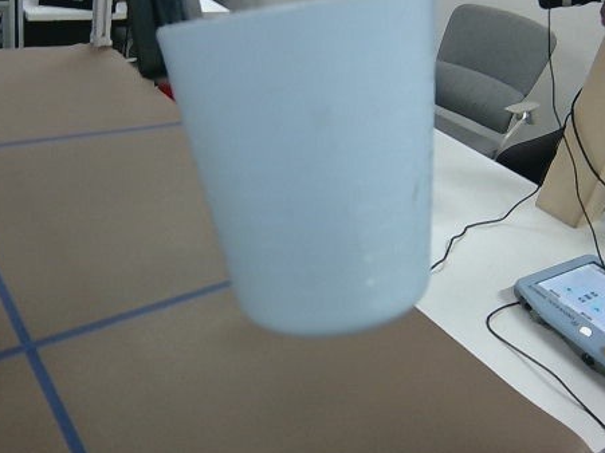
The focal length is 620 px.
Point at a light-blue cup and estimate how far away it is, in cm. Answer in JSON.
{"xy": [305, 98], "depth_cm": 19.6}
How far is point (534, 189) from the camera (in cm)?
132.1
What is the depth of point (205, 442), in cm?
51.8
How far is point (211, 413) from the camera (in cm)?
54.5
